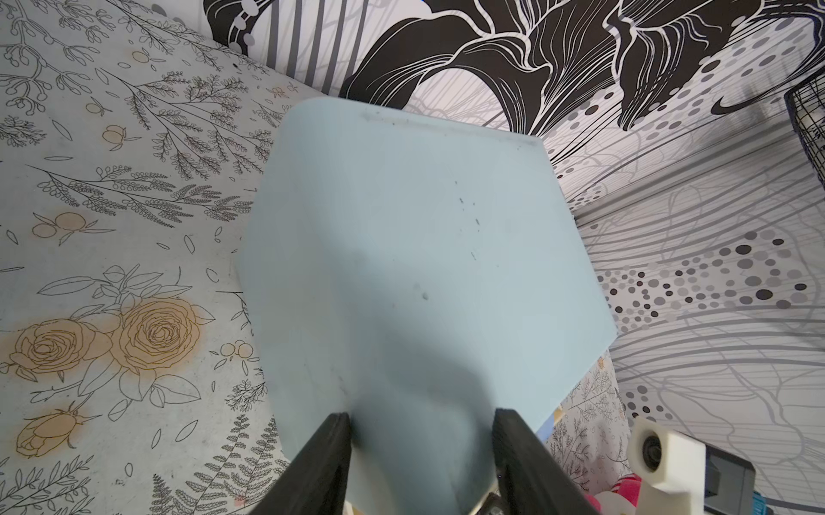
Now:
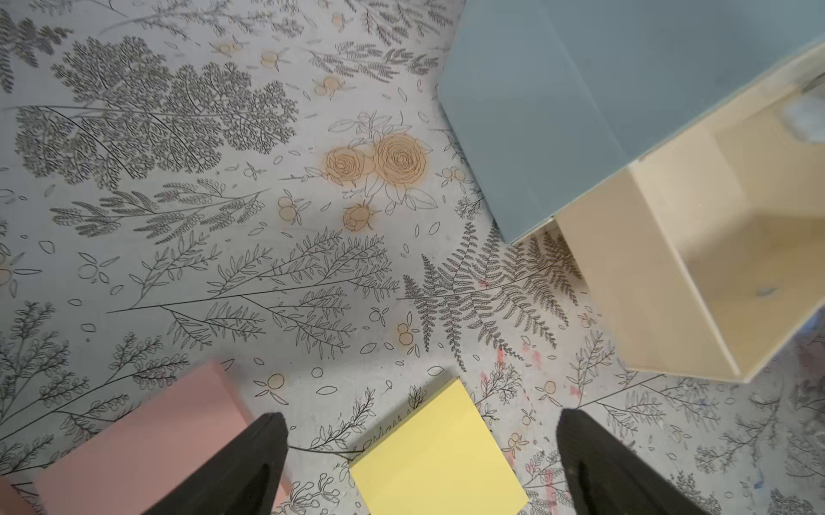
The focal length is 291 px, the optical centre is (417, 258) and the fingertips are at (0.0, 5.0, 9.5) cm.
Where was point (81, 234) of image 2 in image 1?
out of view
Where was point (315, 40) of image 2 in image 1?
[61, 157]
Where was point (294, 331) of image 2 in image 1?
out of view
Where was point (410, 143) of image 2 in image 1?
[181, 311]
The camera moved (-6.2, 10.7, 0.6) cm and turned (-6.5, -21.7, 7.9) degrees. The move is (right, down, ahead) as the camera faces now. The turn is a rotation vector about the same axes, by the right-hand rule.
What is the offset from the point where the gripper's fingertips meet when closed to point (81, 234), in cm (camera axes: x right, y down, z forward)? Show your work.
Same point in image 1: out of view, so can't triangulate
Estimated depth ≈ 16.3 cm
Right of the camera = (x - centre x) · depth / focal length = (81 - 417) · 16.3 / 291 = -18.8 cm
Down from the camera = (y - centre y) · depth / focal length = (234 - 258) · 16.3 / 291 = -1.3 cm
From the fingertips = (right, down, depth) - fingertips = (-18.8, -1.3, 16.3) - (0.0, 5.0, 9.5) = (-18.8, -6.3, 6.8) cm
Is that point where the fingertips would close? no
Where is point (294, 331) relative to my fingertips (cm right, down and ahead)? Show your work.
Same point in image 1: out of view, so can't triangulate
Estimated depth ≈ 17.4 cm
Right of the camera ≈ -7.4 cm
Down from the camera ≈ 4.1 cm
From the fingertips = (right, down, depth) - fingertips = (-7.4, 4.1, 17.4) - (0.0, 5.0, 9.5) = (-7.4, -0.9, 7.9) cm
Is that point where the fingertips would close? no
